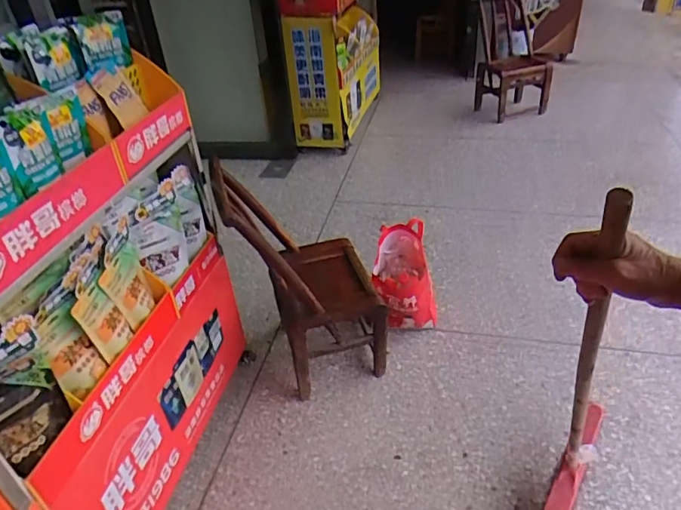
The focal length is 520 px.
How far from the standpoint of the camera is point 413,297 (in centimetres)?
160.4

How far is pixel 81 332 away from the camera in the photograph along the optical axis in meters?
0.984

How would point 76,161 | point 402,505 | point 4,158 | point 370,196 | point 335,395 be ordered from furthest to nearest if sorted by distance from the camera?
point 370,196
point 335,395
point 402,505
point 76,161
point 4,158

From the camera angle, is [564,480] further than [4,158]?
Yes

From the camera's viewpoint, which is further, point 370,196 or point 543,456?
point 370,196

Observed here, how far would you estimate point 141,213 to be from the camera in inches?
47.98

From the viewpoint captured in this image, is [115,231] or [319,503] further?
[319,503]

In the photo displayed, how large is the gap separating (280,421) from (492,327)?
792 mm

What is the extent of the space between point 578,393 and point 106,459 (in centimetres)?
89.2

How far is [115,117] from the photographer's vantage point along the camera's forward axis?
1048mm

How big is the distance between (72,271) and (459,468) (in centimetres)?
105.3

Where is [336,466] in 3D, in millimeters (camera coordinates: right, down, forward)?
(-11, 570, 1390)

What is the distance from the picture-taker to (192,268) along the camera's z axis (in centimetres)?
132.2

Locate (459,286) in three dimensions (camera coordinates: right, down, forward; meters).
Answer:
(0.448, 0.118, 1.946)

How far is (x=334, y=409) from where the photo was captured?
1537mm

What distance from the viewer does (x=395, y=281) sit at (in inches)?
62.51

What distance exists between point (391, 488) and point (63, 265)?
3.105 ft

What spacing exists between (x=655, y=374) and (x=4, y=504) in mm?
1639

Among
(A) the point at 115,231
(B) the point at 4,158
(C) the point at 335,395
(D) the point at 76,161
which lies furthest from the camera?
(C) the point at 335,395

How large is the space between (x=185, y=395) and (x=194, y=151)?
24.31 inches

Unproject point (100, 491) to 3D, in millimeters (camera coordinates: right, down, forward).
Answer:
(-476, 469, 1024)

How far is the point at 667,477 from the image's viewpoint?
4.316ft

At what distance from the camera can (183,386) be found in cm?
129.9
